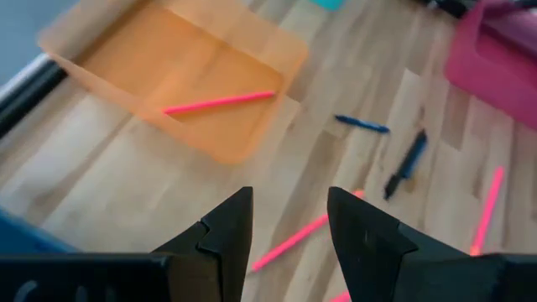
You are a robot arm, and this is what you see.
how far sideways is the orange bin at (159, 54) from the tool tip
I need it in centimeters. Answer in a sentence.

Relative to the jaws, the side-to-side position of the orange bin at (159, 54) is 16.8 cm to the left.

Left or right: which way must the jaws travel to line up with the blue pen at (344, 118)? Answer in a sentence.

Compared with the jaws, the blue pen at (344, 118) is off to the right.

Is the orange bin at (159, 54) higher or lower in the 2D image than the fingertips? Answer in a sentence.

In the 2D image, the orange bin at (159, 54) appears higher than the fingertips.

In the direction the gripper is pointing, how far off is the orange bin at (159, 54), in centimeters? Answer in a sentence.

The remaining forward travel before the fingers are even with the orange bin at (159, 54) is 31.2 cm.

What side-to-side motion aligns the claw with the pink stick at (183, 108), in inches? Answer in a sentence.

To be in line with the pink stick at (183, 108), the fingertips should slide 4.9 in to the left.

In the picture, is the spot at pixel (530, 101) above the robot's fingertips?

Yes.

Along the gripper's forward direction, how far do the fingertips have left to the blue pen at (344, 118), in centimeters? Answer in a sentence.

Only counting the approach direction, the blue pen at (344, 118) is forward of the fingertip plane by 30.8 cm.

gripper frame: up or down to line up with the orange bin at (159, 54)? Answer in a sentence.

For pointing at the orange bin at (159, 54), the required vertical shift in the end effector's frame is up.

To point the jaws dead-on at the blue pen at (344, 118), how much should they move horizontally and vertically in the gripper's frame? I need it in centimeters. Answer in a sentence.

Aligning the claw with the blue pen at (344, 118) in the gripper frame takes 10.1 cm to the right and 3.5 cm down.

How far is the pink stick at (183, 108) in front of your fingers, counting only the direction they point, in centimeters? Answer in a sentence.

The approach-axis offset between the TCP and the pink stick at (183, 108) is 25.6 cm.

